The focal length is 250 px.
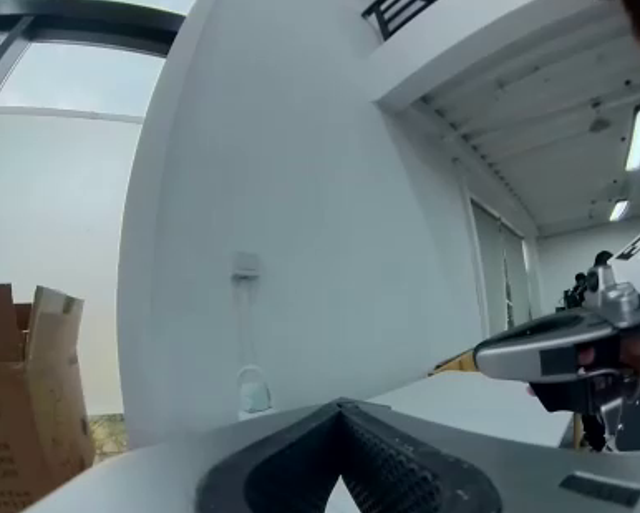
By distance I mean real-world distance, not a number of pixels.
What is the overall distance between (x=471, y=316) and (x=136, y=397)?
203.6 centimetres

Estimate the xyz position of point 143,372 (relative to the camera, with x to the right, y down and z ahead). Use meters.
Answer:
(-0.465, 0.289, 0.535)

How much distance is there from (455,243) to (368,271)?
101.4 centimetres

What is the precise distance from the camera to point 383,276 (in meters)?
1.150

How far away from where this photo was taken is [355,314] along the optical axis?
3.278ft

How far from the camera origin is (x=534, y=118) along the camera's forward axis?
1.665m

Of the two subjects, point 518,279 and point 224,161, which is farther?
point 518,279

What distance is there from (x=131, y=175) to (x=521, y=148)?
3112 millimetres

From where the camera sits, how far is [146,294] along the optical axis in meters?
0.592

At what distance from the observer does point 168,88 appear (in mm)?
741

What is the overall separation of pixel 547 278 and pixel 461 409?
519.5 cm

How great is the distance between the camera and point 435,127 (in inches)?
68.98

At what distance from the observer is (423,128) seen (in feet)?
5.819

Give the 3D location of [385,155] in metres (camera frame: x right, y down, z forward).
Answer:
(0.371, -0.591, 1.389)

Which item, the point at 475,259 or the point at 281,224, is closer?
the point at 281,224

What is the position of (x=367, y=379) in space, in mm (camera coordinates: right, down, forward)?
(197, 513, 955)

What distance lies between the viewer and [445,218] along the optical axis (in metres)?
1.695

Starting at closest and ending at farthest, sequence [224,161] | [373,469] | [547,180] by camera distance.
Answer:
1. [373,469]
2. [224,161]
3. [547,180]

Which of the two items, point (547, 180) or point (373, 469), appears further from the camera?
point (547, 180)

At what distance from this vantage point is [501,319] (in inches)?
102.06

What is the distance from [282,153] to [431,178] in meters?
1.214

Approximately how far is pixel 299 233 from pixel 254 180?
0.817 feet

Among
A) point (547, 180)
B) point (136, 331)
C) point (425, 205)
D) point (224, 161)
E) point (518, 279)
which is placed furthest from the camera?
point (518, 279)
